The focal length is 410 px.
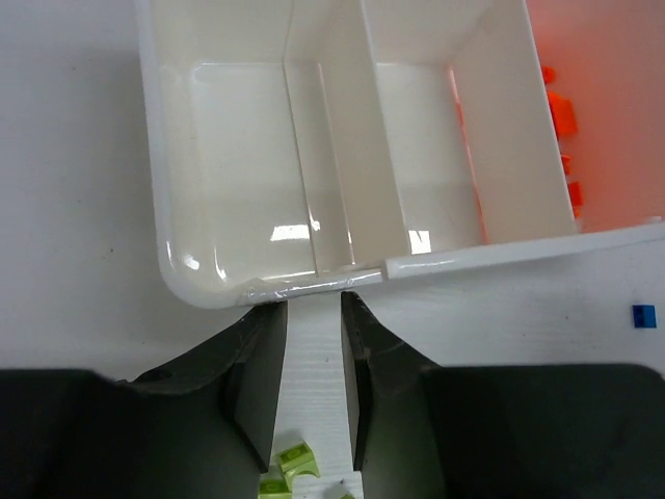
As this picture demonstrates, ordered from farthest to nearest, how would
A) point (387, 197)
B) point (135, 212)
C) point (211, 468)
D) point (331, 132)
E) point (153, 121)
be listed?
point (331, 132) → point (135, 212) → point (387, 197) → point (153, 121) → point (211, 468)

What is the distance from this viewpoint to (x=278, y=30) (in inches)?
7.94

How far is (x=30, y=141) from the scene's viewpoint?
0.190m

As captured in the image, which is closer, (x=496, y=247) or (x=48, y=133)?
(x=496, y=247)

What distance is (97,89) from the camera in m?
0.201

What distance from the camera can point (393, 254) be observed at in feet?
0.579

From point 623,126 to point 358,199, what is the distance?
0.168 metres

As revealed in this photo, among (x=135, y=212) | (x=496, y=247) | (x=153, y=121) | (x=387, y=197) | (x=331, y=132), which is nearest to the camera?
(x=153, y=121)

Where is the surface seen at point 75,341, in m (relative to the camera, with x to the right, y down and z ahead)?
(-0.118, 0.039, 0.183)

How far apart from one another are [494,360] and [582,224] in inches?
4.30

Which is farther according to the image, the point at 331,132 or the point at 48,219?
the point at 331,132

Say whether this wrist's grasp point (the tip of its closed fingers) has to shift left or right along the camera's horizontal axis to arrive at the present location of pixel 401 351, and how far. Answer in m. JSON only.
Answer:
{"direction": "right", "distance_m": 0.021}

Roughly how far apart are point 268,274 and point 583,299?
208mm

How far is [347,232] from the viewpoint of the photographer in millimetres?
224

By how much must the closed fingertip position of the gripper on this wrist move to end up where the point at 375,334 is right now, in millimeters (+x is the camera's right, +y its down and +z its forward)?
(16, 3, -49)

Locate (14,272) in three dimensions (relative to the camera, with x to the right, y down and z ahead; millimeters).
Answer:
(-144, 8, 181)

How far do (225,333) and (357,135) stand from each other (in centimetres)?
12.5

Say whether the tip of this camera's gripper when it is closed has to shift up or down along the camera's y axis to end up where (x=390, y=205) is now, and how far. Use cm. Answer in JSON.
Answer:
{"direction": "up", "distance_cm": 3.7}

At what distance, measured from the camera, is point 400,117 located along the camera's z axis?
243mm

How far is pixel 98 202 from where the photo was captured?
19.4 cm

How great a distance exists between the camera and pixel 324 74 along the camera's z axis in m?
0.229

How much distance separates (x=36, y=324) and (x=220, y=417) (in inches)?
6.47

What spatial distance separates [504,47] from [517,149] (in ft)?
0.180

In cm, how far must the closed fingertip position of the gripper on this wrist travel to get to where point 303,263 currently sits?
7.0

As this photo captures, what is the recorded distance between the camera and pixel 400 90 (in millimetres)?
245

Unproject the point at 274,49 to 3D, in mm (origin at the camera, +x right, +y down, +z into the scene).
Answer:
(-32, -110, 215)

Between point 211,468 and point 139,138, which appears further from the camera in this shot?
point 139,138
